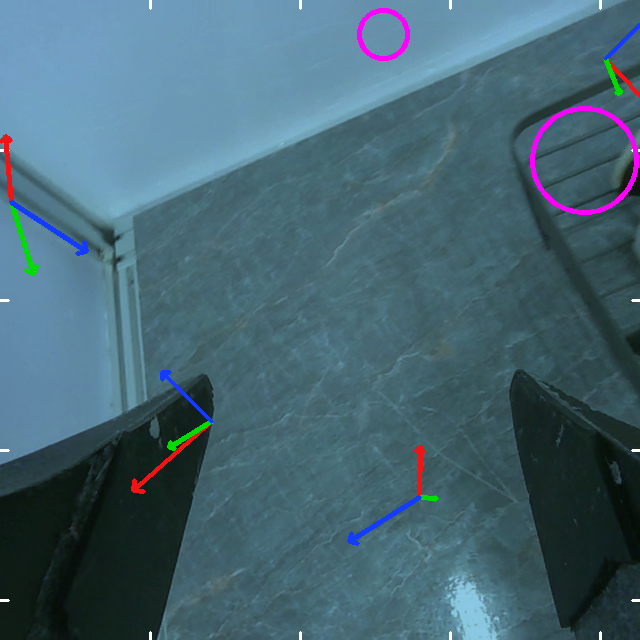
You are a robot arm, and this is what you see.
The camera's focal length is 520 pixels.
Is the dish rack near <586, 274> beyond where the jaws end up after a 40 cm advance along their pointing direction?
No

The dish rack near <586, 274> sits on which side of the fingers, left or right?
right

